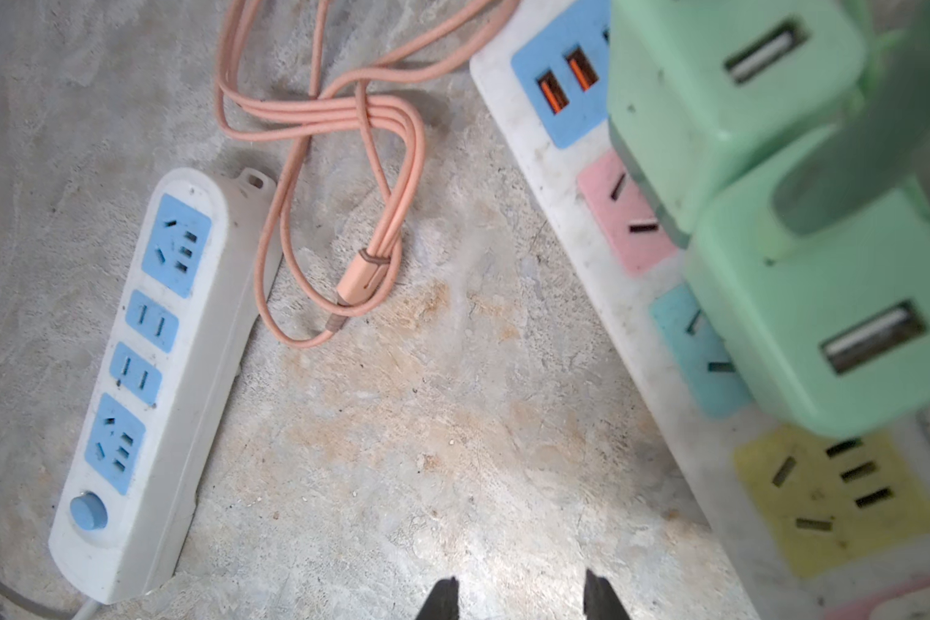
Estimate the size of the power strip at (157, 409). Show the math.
Actual size: about 19.1 cm
Endpoints: (99, 601), (227, 179)
Size in pixels = sqrt((227 - 99)^2 + (601 - 179)^2) = 441 px
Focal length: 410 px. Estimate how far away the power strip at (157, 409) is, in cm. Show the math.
Distance = focal length * actual size / size in pixels = 410 * 19.1 / 441 = 17.8 cm
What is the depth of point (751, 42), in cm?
6.4
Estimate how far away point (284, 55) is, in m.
0.197
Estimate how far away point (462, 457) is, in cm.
16.6
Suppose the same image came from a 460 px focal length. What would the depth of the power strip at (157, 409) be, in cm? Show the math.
Distance = focal length * actual size / size in pixels = 460 * 19.1 / 441 = 19.9 cm
